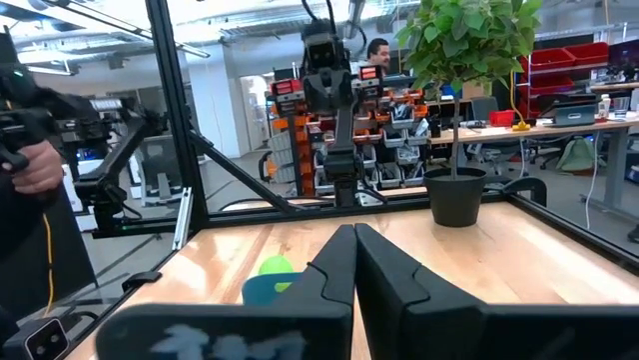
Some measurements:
Query: For this image, determine the depth of the point at column 62, row 216.
(A) 448.1 cm
(B) 216.7 cm
(C) 926.5 cm
(D) 1915.9 cm
Result: B
Query: Distance of the point at column 499, row 279 from camera < 80 cm?
(A) No
(B) Yes
Result: B
Query: In this image, which is closer: the point at column 616, row 177 or the point at column 107, row 215?
(A) the point at column 107, row 215
(B) the point at column 616, row 177
Result: A
Query: How far is it from the point at column 207, row 216 over to the point at column 107, row 215?
(A) 12.0 cm
(B) 24.0 cm
Result: B
